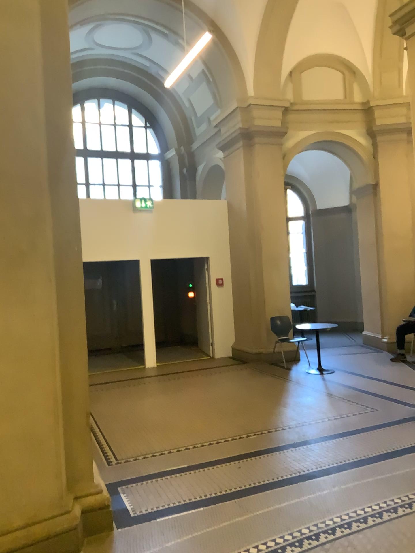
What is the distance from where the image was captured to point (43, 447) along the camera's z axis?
2695 millimetres

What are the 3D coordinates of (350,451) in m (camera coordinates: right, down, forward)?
(1.23, 1.55, 3.96)

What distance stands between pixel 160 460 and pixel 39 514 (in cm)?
146

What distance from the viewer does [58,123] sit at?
296 centimetres

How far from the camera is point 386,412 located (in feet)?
15.8

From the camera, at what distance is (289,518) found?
2.95 m

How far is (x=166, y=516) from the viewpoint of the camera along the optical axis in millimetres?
3049

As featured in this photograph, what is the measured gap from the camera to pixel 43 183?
9.42ft

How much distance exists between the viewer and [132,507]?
3.16 m

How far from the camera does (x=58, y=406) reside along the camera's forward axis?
2801mm

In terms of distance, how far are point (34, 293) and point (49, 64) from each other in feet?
4.69

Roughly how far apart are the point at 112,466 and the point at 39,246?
208cm

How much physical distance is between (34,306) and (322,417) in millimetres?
3336

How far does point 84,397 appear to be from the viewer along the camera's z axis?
3.06 meters

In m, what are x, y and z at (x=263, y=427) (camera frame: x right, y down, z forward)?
(0.58, 1.59, 4.66)

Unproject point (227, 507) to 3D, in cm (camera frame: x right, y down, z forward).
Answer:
(14, 161, 314)
